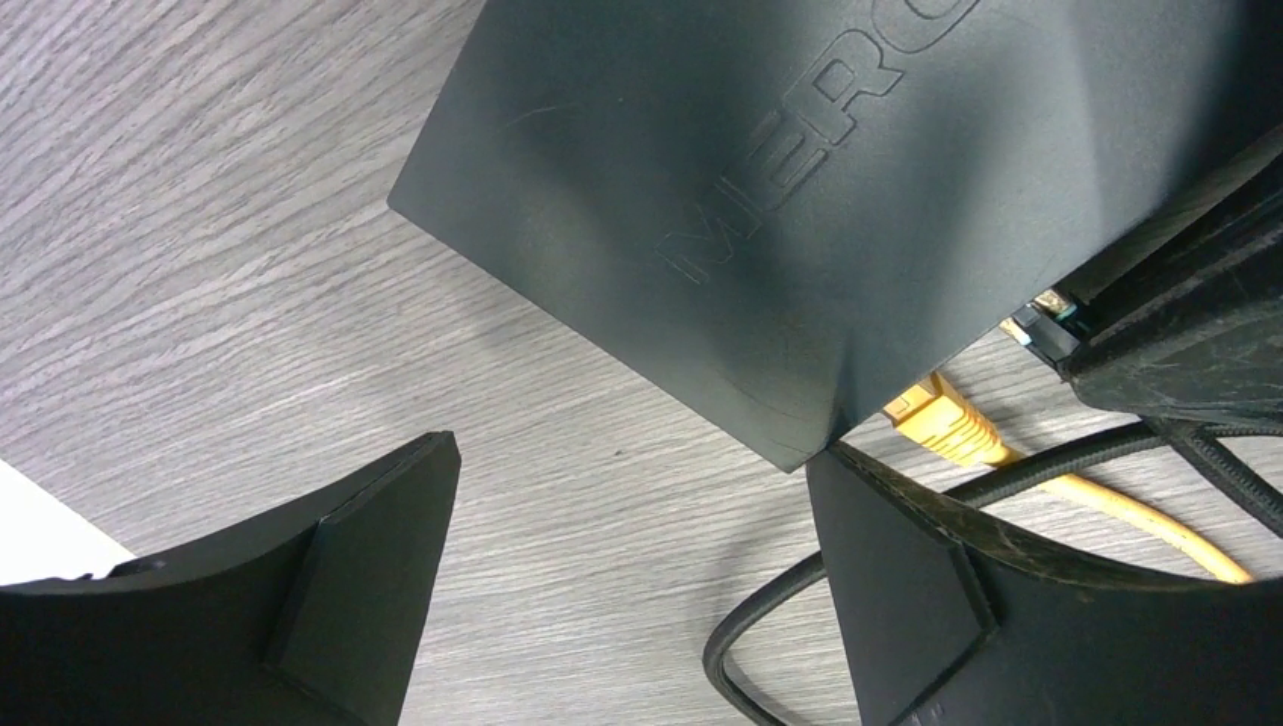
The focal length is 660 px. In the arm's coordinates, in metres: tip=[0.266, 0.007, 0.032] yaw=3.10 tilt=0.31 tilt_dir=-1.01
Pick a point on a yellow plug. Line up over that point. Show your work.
Yellow plug: pixel (928, 412)
Going straight down, the gripper lands at: (644, 384)
Offset right in the image ≈ 0.066 m
Offset up in the image ≈ 0.010 m (measured parallel to the ground, though from here the point appears below the landing spot)
Image right, in the arm's axes = (cos(yaw), sin(yaw)) = (cos(3.10), sin(3.10)) = (-0.999, 0.042)
Image up, in the arm's axes = (-sin(yaw), cos(yaw)) = (-0.042, -0.999)
Move = offset right × image right + offset up × image up = 0.066 × (-0.999, 0.042) + 0.010 × (-0.042, -0.999) = (-0.066, -0.007) m
Target = tip + move = (0.266, 0.007) + (-0.066, -0.007) = (0.200, 0.000) m
Distance to move = √((-0.066)² + (-0.007)²) = 0.066 m
Already lined up (within 0.02 m)? 0.066 ≥ 0.02, so no
